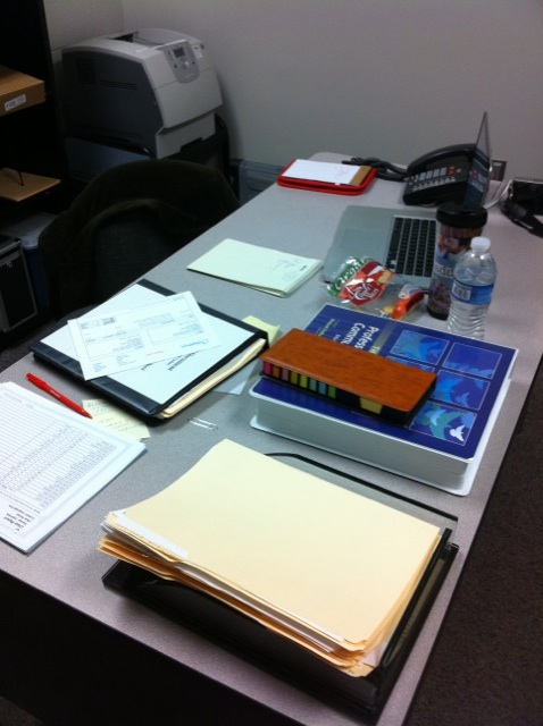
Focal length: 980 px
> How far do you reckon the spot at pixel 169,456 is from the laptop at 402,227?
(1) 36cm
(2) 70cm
(2)
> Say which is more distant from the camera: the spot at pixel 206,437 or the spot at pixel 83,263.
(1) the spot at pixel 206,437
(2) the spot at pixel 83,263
(2)
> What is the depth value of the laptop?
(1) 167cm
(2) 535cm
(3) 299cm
(1)
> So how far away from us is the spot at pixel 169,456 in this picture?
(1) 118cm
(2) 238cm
(1)
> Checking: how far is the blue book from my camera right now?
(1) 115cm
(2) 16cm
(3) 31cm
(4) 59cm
(1)
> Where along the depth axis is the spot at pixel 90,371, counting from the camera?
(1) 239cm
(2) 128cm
(2)
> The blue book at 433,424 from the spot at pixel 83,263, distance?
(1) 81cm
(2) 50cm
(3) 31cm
(1)
